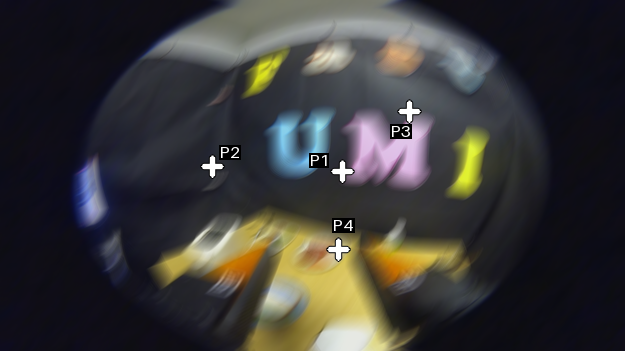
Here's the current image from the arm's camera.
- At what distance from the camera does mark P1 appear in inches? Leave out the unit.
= 28.7
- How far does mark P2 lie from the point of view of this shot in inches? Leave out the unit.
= 40.2
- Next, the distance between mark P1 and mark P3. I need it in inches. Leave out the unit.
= 17.5
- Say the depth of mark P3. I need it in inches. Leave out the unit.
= 21.3
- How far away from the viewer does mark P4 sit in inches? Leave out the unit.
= 24.5
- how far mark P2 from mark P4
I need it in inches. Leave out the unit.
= 42.4
